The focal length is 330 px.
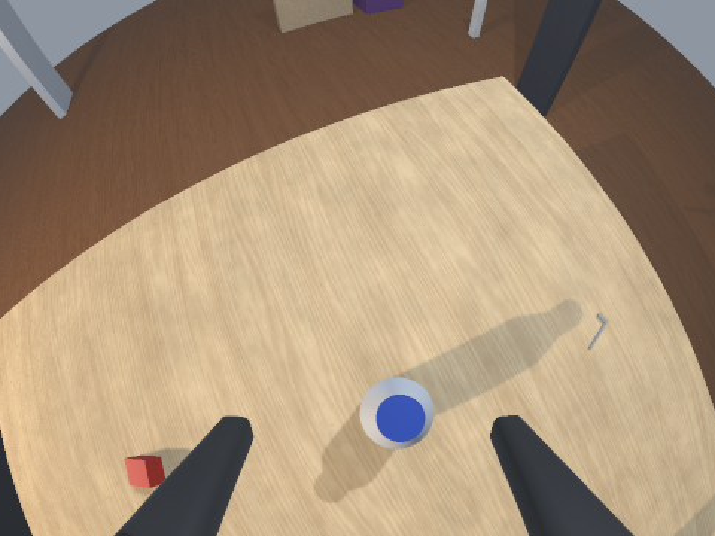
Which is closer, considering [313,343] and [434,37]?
[313,343]

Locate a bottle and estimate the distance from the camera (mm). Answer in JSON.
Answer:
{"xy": [396, 413], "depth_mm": 188}

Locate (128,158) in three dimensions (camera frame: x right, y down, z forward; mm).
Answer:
(-1287, -604, 1487)

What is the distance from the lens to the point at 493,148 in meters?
0.412

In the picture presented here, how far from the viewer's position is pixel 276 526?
267mm

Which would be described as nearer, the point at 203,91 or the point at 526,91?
the point at 526,91

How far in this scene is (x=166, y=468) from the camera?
0.955ft

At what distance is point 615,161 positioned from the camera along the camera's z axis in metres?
1.304

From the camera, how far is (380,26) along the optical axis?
69.18 inches

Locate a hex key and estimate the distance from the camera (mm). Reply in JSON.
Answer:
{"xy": [599, 331], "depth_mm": 312}

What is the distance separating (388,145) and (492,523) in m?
0.472

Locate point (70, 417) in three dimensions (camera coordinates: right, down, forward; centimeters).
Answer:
(-40.7, 20.7, 31.1)

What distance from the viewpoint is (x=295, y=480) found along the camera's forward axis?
28.6cm

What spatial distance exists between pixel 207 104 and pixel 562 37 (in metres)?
1.804

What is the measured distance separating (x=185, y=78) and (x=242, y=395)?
2174 millimetres

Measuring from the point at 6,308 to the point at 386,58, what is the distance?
276.4 centimetres

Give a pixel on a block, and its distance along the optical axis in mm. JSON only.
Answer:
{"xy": [145, 471], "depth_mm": 261}

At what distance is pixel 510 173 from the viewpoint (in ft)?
1.298

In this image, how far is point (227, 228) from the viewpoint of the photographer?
390 mm
